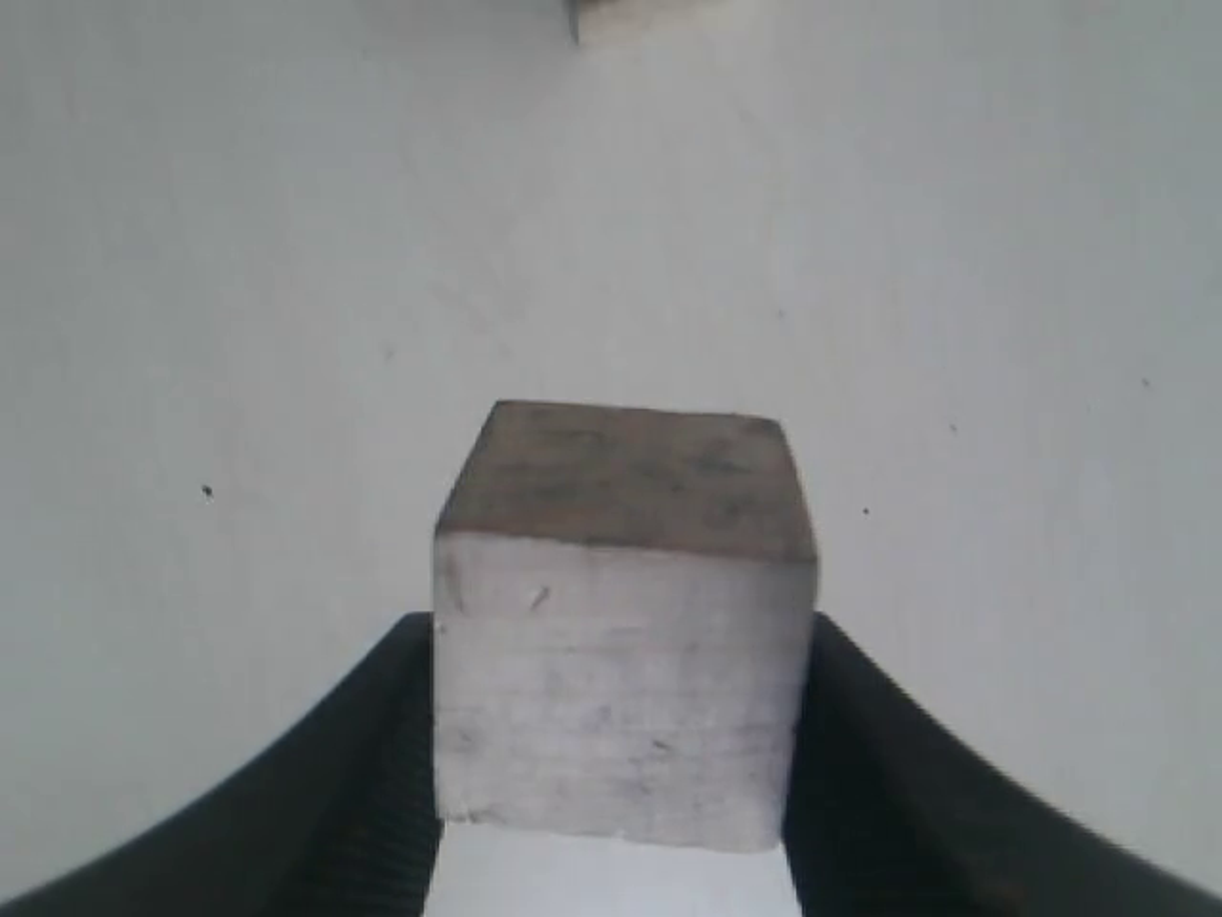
- gripper opening for the smallest cube: 0.04 m
- depth of the smallest cube: 0.09 m
